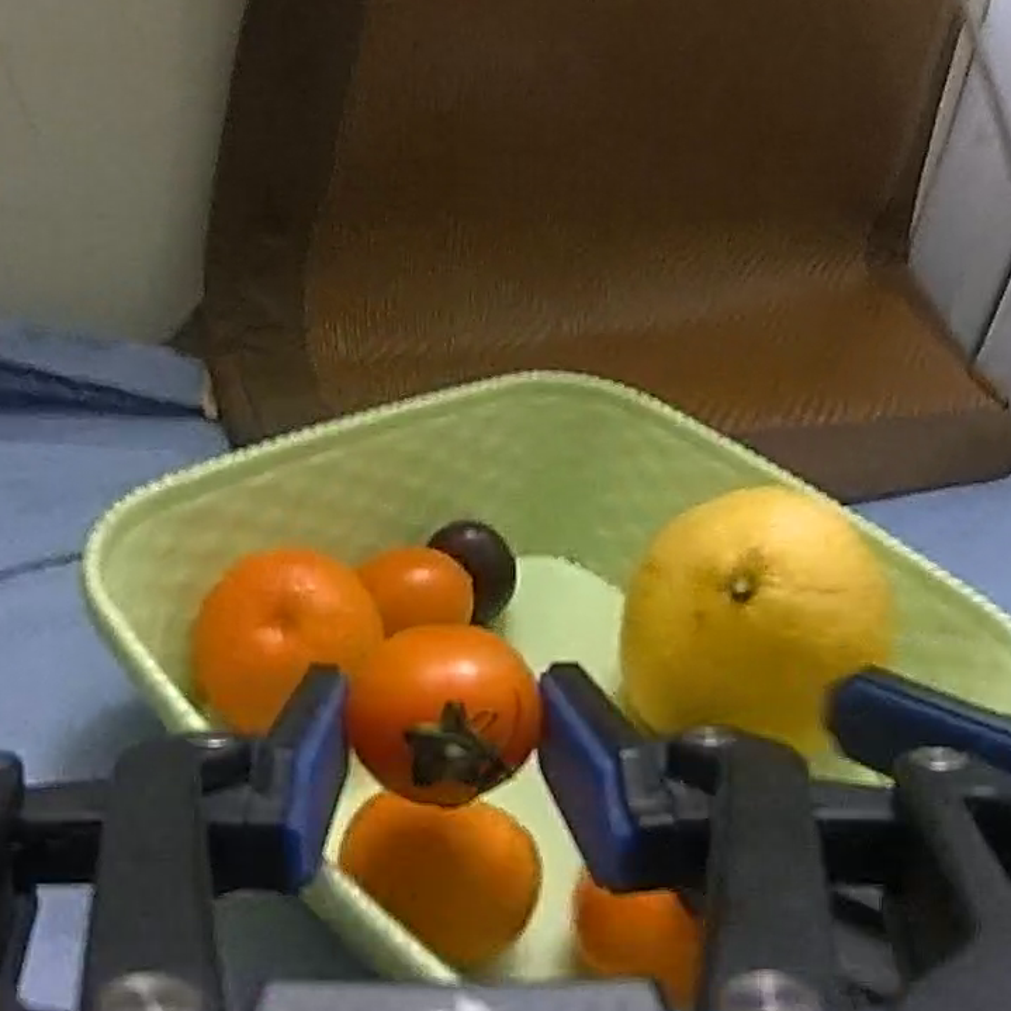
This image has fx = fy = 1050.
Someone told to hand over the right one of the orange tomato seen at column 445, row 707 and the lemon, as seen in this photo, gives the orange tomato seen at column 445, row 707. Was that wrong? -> Yes
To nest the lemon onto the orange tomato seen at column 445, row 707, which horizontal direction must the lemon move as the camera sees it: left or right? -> Left
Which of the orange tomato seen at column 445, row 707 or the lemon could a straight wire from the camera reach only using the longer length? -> The lemon
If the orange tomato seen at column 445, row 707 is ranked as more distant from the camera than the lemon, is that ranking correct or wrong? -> Wrong
